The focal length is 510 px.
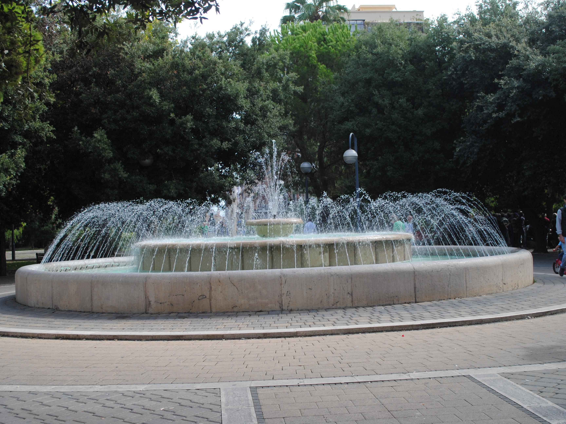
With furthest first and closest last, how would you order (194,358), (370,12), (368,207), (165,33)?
(370,12)
(368,207)
(165,33)
(194,358)

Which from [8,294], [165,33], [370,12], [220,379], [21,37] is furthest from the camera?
[370,12]

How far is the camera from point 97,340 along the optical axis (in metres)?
6.90

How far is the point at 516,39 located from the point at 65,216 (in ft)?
65.1

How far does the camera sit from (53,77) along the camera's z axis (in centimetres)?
1742

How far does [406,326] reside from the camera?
683 centimetres

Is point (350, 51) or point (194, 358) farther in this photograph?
point (350, 51)

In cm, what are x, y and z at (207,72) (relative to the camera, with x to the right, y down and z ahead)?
(-294, -544, 1974)

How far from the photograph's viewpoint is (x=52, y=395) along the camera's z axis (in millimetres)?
4513

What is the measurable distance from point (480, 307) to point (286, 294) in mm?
3070

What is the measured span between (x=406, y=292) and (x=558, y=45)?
14.2 metres

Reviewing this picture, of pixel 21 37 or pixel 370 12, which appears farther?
pixel 370 12

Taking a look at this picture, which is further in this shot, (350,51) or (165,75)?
(350,51)

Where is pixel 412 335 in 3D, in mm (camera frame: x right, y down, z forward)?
(1680, 1603, 6549)

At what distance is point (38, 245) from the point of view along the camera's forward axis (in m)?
54.3

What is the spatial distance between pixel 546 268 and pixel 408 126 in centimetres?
1098

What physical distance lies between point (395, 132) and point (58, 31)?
50.4ft

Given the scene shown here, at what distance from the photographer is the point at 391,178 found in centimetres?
2489

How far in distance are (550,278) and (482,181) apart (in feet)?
41.4

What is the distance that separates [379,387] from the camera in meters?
4.44

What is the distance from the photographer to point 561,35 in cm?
1882

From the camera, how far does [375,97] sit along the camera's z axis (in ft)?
81.5

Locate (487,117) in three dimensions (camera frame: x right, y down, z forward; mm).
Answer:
(8065, -3736, 19813)
